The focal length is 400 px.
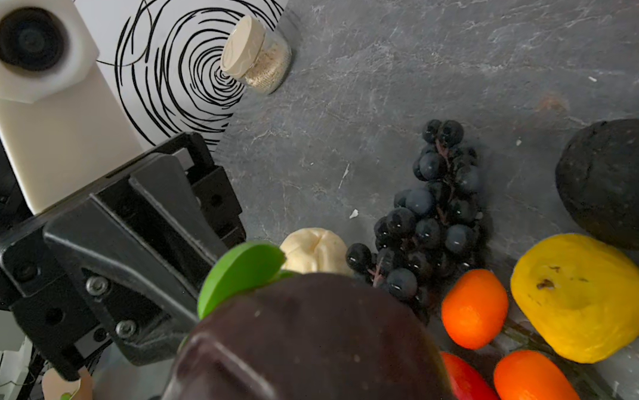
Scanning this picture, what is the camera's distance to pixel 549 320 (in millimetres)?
196

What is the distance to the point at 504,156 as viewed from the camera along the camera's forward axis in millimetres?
282

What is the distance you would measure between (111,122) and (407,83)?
0.280 m

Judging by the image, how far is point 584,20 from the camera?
0.883 feet

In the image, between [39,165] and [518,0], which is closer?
[39,165]

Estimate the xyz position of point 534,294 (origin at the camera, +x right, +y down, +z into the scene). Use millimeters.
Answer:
(101, 41, 197)

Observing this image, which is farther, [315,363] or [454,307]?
[454,307]

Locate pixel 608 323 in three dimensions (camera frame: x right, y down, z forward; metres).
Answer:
(0.126, 0.050, 0.184)

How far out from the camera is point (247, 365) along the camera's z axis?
0.068m

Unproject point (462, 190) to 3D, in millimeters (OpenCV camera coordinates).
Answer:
(89, -6, 259)

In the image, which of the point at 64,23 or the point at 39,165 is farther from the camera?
the point at 39,165

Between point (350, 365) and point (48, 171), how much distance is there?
14.4cm

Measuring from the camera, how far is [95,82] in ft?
0.493

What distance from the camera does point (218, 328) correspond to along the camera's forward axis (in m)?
0.074

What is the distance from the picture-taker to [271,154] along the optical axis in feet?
1.704

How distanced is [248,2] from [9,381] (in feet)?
3.929

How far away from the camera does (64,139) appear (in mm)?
150

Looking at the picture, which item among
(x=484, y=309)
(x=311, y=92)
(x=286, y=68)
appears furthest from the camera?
(x=286, y=68)

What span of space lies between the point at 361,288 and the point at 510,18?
0.306 metres

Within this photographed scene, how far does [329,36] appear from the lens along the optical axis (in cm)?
50.5

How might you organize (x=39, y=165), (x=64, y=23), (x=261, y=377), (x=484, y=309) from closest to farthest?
(x=261, y=377), (x=64, y=23), (x=39, y=165), (x=484, y=309)
